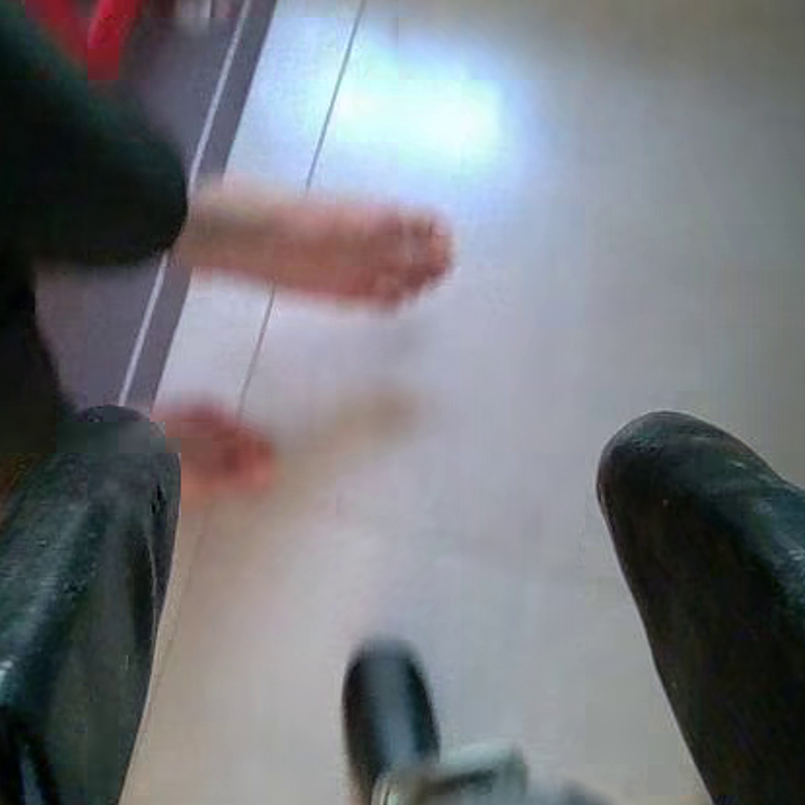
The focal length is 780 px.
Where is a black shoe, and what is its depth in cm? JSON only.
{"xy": [389, 722], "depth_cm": 58.8}
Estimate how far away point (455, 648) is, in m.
0.647
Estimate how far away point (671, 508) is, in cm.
8.3
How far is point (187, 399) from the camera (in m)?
0.694
